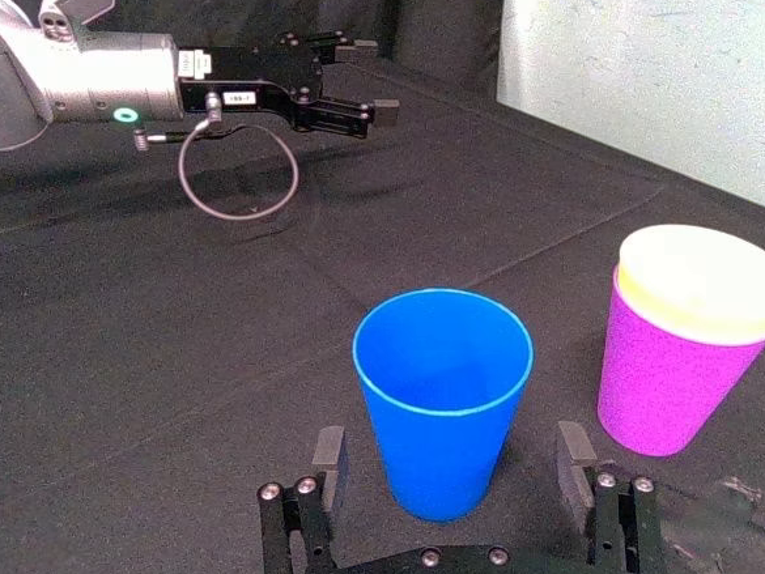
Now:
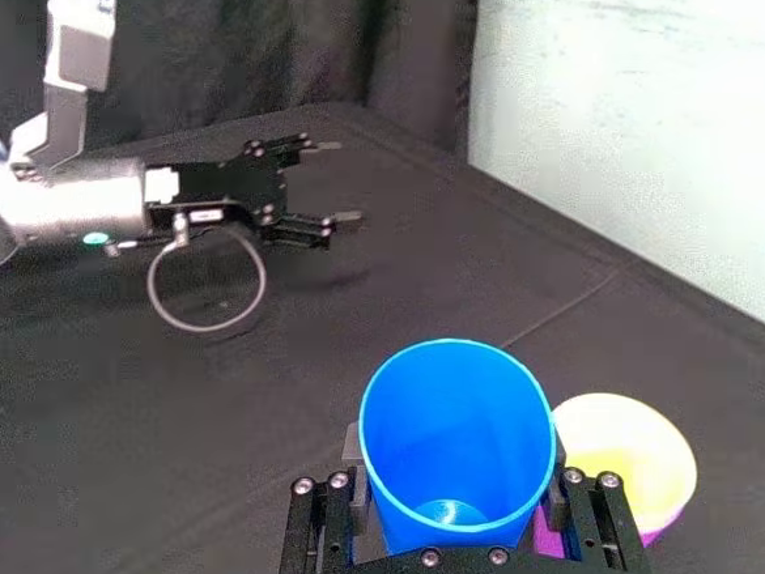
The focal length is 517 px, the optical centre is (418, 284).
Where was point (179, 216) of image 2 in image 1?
[212, 95]
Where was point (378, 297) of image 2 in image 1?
[412, 206]
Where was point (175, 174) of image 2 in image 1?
[208, 56]
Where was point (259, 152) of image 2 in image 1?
[294, 42]
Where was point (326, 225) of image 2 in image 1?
[364, 110]
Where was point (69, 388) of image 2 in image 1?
[95, 276]
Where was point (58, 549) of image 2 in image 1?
[82, 408]
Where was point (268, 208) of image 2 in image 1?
[304, 90]
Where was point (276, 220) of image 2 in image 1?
[313, 101]
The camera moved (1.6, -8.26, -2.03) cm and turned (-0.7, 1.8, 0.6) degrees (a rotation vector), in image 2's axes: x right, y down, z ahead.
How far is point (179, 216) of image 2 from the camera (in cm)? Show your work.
Same point in image 1: (212, 95)
Lens distortion: small
With the camera's turn undone = (212, 95) rotated by (0.7, -1.8, -0.6) degrees = (190, 88)
Parallax in y = 88 - 216 = -128 px
Pixels from centre = 88 - 284 = -196 px
Depth = (focal length · move down - pixels from centre · move ahead) / parallax = (517 · (-8.26) - (-196) · (-2.03)) / (-128) = (-4270.42 - 397.88) / (-128) = -4668.3 / (-128) = 36.5 cm
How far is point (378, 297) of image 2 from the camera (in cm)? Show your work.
Same point in image 1: (412, 206)
Lens distortion: small
With the camera's turn undone = (412, 206) rotated by (0.7, -1.8, -0.6) degrees = (395, 200)
Parallax in y = 200 - 297 = -97 px
Pixels from centre = 200 - 284 = -84 px
Depth = (focal length · move down - pixels from centre · move ahead) / parallax = (517 · (-8.26) - (-84) · (-2.03)) / (-97) = (-4270.42 - 170.52) / (-97) = -4440.94 / (-97) = 45.8 cm
